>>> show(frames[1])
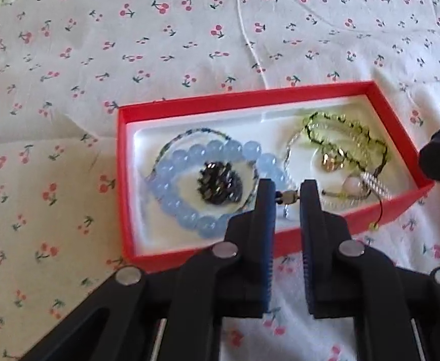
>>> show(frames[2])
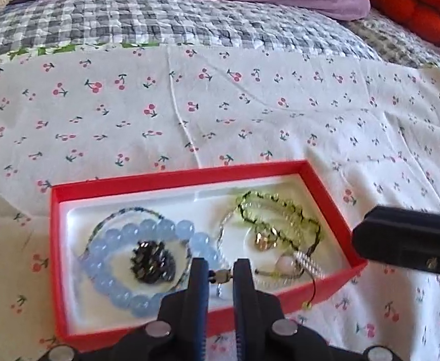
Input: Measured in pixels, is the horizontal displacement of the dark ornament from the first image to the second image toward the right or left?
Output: Left
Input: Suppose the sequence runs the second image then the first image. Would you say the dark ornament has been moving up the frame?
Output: Yes
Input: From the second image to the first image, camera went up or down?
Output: Down
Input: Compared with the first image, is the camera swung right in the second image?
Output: Yes
